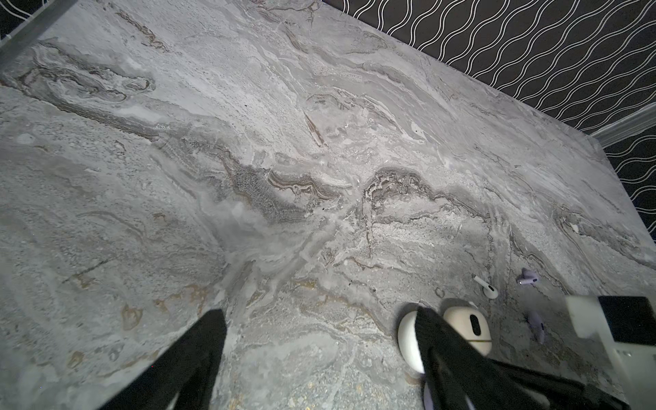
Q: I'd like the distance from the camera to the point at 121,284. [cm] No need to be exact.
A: Depth: 18 cm.
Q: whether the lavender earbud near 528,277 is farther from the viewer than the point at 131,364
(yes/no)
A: Yes.
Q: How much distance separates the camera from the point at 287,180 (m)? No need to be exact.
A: I'd say 0.26 m.
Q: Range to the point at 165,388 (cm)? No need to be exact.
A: Looks like 6 cm.
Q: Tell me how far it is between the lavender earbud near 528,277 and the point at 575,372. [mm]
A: About 113 mm apart.
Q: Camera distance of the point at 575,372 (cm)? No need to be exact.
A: Roughly 30 cm.
